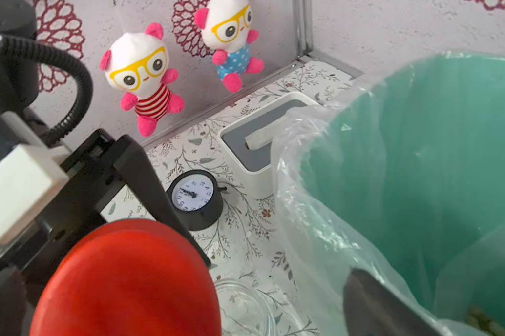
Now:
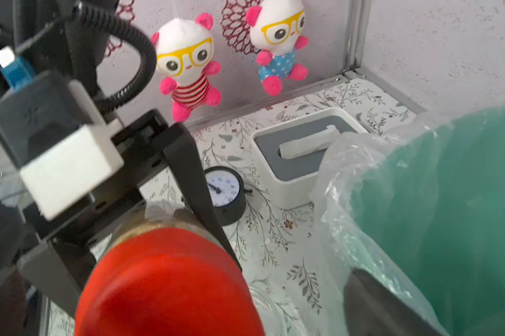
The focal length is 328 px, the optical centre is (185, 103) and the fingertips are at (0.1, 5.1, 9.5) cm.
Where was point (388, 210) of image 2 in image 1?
[341, 175]
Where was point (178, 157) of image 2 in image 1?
[129, 168]
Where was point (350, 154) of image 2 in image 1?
[296, 128]
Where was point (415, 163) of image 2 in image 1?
[358, 124]
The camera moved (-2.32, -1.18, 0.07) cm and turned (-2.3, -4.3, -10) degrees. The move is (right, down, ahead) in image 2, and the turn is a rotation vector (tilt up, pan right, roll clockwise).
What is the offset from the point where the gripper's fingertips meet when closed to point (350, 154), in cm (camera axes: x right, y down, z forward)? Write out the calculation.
Same point in image 1: (296, 128)
Lens distortion: small
With the camera's turn undone = (296, 128) rotated by (2.3, 4.3, 10) degrees = (319, 137)
Parallax in x = 319 - 350 = -31 px
Pixels from centre = 319 - 185 = 134 px
Depth = (focal length * move right - pixels from centre * move ahead) / parallax = (328 * (-2.32) - 134 * 0.07) / (-31) = (-760.96 - 9.38) / (-31) = -770.34 / (-31) = 24.8 cm
Right of the camera ~ 12.5 cm
Down from the camera ~ 3.6 cm
Offset = (right, down, depth) - fingertips = (12.5, 3.6, 24.8) - (0.1, 5.1, 9.5) = (12.4, -1.5, 15.3) cm
Would closing now pinch that exact spot? no
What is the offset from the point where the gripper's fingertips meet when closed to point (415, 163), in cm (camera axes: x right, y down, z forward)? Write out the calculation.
Same point in image 1: (358, 124)
Lens distortion: small
With the camera's turn undone = (358, 124) rotated by (2.3, 4.3, 10) degrees = (384, 145)
Parallax in x = 384 - 415 = -31 px
Pixels from centre = 384 - 185 = 199 px
Depth = (focal length * move right - pixels from centre * move ahead) / parallax = (328 * (-2.32) - 199 * 0.07) / (-31) = (-760.96 - 13.93) / (-31) = -774.89 / (-31) = 25.0 cm
Right of the camera ~ 17.6 cm
Down from the camera ~ 4.2 cm
Offset = (right, down, depth) - fingertips = (17.6, 4.2, 25.0) - (0.1, 5.1, 9.5) = (17.5, -0.9, 15.5) cm
Would closing now pinch that exact spot? no
